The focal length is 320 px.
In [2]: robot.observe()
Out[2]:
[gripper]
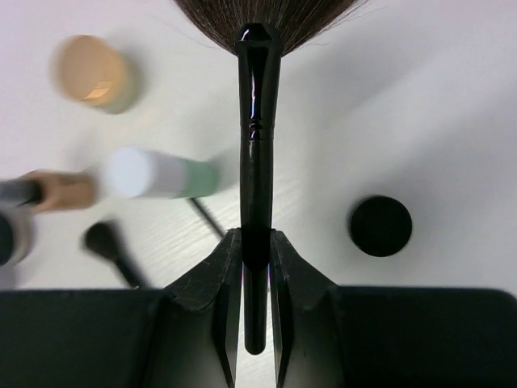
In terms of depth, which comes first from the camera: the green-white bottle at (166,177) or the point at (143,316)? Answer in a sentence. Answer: Between the green-white bottle at (166,177) and the point at (143,316), the one that comes first in depth is the point at (143,316).
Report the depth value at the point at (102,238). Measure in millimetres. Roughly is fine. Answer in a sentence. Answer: In camera coordinates, the point at (102,238) has a depth of 311 mm.
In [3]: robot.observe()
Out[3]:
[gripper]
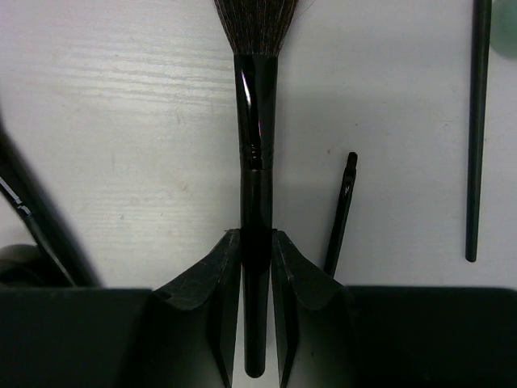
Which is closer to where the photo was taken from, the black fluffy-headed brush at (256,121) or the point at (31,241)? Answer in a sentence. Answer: Looking at the black fluffy-headed brush at (256,121) and the point at (31,241), what sits nearer the lens is the black fluffy-headed brush at (256,121).
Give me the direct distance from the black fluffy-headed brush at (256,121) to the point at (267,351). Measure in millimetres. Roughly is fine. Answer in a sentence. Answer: Measured point to point, the black fluffy-headed brush at (256,121) and the point at (267,351) are 125 mm apart.
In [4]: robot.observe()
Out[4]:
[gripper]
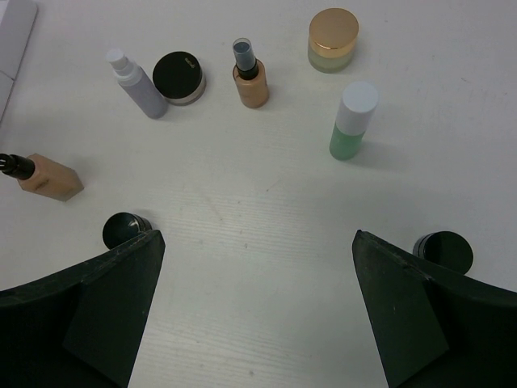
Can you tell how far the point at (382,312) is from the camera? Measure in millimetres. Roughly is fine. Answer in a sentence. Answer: The depth of the point at (382,312) is 113 mm.
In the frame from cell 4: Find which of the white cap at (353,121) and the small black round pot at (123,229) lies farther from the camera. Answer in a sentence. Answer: From the camera's viewpoint, the farther of the white cap at (353,121) and the small black round pot at (123,229) is the small black round pot.
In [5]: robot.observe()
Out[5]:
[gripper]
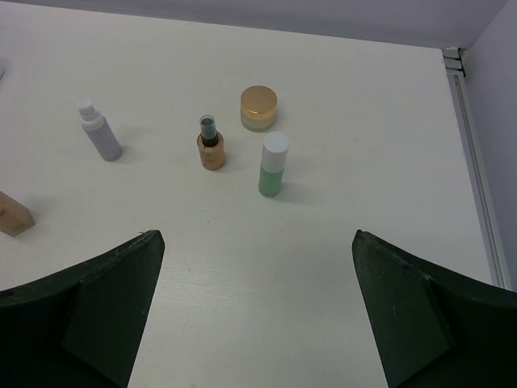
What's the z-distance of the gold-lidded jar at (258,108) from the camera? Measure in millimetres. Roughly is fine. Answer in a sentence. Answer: The estimated depth of the gold-lidded jar at (258,108) from the camera is 469 mm.
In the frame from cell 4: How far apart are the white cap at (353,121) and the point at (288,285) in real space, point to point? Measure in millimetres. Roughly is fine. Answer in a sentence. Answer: The estimated distance from the point at (288,285) to the white cap at (353,121) is 183 mm.
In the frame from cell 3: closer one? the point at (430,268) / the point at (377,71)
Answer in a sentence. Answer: The point at (430,268) and the point at (377,71) differ in depth, and the closer of them is the point at (377,71).
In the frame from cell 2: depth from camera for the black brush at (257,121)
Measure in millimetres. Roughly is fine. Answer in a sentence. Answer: The black brush at (257,121) sits 125 mm from the camera.
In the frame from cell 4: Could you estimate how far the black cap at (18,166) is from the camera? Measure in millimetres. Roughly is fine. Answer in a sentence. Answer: The camera is separated from the black cap at (18,166) by 318 mm.
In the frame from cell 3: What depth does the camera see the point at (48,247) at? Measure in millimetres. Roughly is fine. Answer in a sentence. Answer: The point at (48,247) sits 148 mm from the camera.
